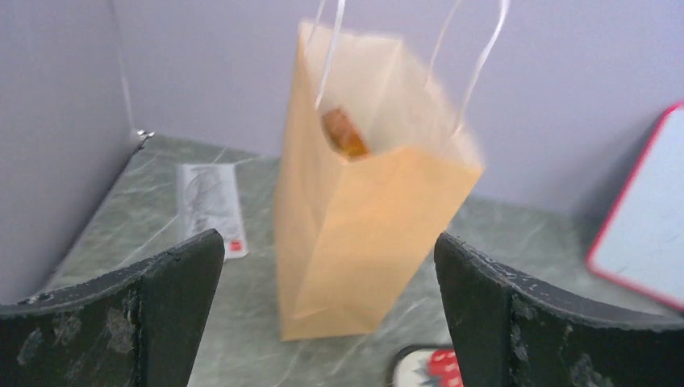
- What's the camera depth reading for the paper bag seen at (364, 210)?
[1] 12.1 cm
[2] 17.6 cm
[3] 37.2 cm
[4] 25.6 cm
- [4]
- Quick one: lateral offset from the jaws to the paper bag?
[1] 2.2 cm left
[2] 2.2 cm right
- [2]
